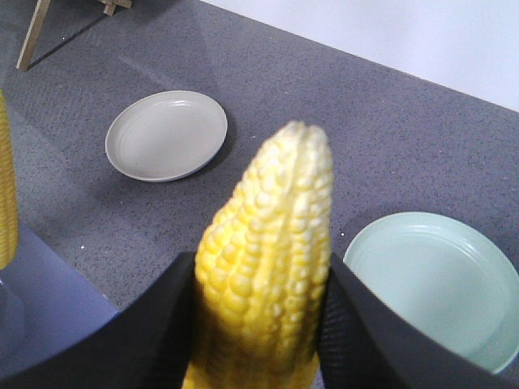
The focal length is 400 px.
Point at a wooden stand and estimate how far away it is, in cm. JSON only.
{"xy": [33, 28], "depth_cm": 86.2}
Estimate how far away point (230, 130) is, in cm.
67.9
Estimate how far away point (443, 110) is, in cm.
66.0
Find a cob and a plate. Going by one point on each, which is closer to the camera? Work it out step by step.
Cob: pixel (262, 259), depth ≈ 9.9 cm
Plate: pixel (170, 133), depth ≈ 69.9 cm
Compare the depths: 9.9 < 69.9
Closer: cob
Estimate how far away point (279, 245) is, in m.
0.099
